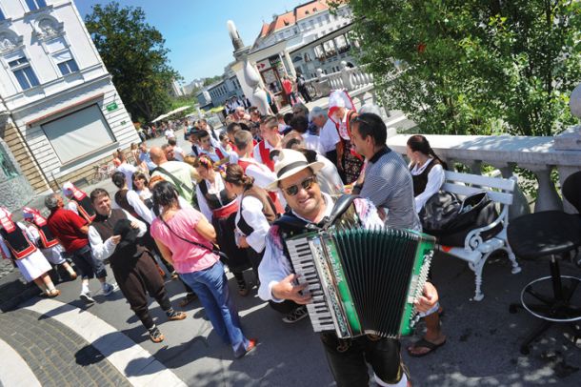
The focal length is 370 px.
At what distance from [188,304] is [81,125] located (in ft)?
79.4

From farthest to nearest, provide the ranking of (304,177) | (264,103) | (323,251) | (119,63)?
(119,63) > (264,103) > (304,177) > (323,251)

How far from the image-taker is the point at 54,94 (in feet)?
79.5

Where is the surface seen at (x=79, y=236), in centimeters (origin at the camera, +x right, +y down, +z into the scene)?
(-369, 76, 642)

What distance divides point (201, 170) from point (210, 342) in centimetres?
212

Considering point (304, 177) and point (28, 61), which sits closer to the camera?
point (304, 177)

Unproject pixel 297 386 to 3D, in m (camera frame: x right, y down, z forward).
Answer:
(0.07, 1.77, 3.36)

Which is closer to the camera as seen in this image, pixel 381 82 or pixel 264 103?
pixel 381 82

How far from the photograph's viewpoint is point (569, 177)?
2744 mm

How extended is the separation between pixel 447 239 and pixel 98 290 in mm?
6426

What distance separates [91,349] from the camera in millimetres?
5156

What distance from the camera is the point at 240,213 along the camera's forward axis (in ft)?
12.4

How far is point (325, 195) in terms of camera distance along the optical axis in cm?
246

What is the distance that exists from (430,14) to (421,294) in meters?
3.08

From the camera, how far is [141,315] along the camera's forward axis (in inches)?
184

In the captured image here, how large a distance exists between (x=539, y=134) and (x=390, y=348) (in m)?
2.89

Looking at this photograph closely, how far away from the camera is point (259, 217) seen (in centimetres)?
368

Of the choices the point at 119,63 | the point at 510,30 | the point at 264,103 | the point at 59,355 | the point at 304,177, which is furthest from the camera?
the point at 119,63

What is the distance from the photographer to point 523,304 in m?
3.01

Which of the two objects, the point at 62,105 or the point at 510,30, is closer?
the point at 510,30

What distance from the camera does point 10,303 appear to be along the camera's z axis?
7.62 m

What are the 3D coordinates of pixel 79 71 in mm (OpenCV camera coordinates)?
(-14309, -8301, 24859)

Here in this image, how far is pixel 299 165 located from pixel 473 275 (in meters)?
2.54
